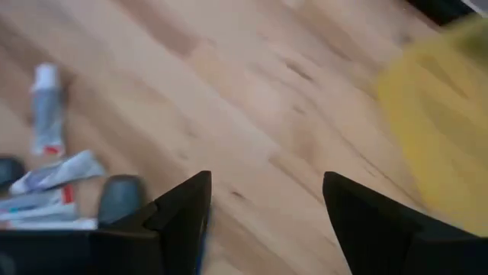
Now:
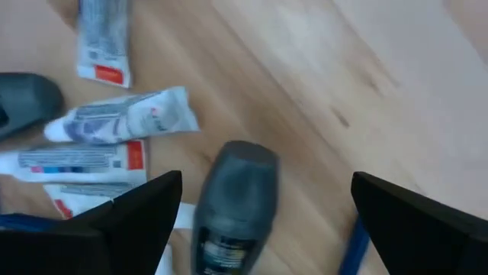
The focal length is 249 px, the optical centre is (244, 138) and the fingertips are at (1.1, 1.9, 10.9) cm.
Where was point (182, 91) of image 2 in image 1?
[89, 151]
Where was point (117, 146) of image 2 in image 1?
[55, 190]
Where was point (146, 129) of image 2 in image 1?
[70, 176]
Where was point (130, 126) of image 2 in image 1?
[61, 175]
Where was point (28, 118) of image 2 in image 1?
[1, 181]
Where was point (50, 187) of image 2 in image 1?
[13, 221]
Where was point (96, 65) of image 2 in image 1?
[44, 146]
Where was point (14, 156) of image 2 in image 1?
out of view
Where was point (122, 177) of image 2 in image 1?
[59, 209]
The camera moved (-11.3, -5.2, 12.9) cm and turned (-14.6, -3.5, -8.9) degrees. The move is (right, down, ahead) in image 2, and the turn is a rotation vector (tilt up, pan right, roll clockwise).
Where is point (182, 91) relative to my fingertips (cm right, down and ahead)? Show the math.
Same point in image 1: (89, 151)
Lens distortion: small
Without the rotation = (89, 151) rotated by (14.6, 3.5, 8.9) degrees = (110, 65)
Parallax in x = 110 − 182 = -72 px
Pixels from centre = 110 − 244 = -134 px
Depth = (focal length × move right − pixels from centre × move ahead) / parallax = (249 × (-11.3) − (-134) × 12.9) / (-72) = (-2813.7 − (-1728.6)) / (-72) = -1085.1 / (-72) = 15.1 cm
Right of the camera = (x − centre x) × depth / focal length = (182 − 244) × 15.1 / 249 = -3.8 cm
Down from the camera = (y − centre y) × depth / focal length = (91 − 138) × 15.1 / 249 = -2.9 cm
Offset = (right, down, depth) − fingertips = (-3.8, -2.9, 15.1) − (1.1, 1.9, 10.9) = (-4.9, -4.8, 4.2) cm
Between the fingers? no
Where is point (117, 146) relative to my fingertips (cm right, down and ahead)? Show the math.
Same point in image 1: (55, 190)
Lens distortion: small
Without the rotation = (55, 190) rotated by (14.6, 3.5, 8.9) degrees = (78, 98)
Parallax in y = 98 − 146 = -48 px
Pixels from centre = 98 − 138 = -40 px
Depth = (focal length × move down − pixels from centre × move ahead) / parallax = (249 × (-5.2) − (-40) × 12.9) / (-48) = (-1294.8 − (-516)) / (-48) = -778.8 / (-48) = 16.2 cm
Right of the camera = (x − centre x) × depth / focal length = (117 − 244) × 16.2 / 249 = -8.3 cm
Down from the camera = (y − centre y) × depth / focal length = (146 − 138) × 16.2 / 249 = 0.5 cm
Offset = (right, down, depth) − fingertips = (-8.3, 0.5, 16.2) − (1.1, 1.9, 10.9) = (-9.4, -1.4, 5.3) cm
Between the fingers? no
